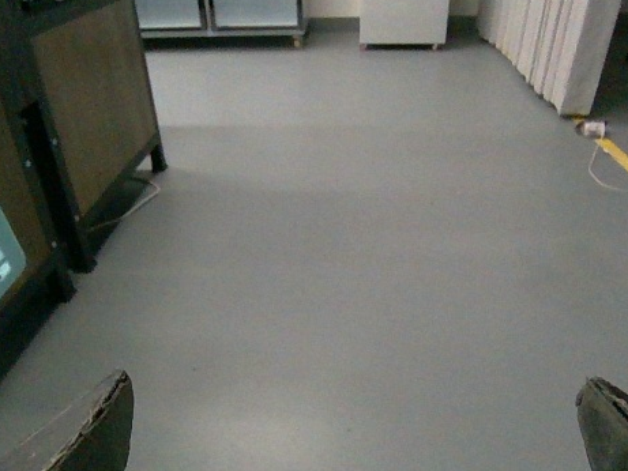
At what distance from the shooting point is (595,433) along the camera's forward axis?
9.2 cm

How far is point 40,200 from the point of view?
40.16 inches

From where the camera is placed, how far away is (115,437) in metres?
0.09

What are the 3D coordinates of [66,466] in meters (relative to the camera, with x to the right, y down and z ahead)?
(-0.035, 0.032, 0.073)

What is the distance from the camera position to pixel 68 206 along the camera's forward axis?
108.1 cm

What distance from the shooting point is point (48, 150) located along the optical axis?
1.03m

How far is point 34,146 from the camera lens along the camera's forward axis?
3.366 ft

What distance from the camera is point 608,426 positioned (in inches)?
3.48

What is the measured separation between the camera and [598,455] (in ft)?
0.30

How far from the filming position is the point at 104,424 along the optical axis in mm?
83

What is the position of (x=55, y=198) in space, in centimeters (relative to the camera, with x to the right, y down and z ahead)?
(-51.0, -7.3, 106.9)
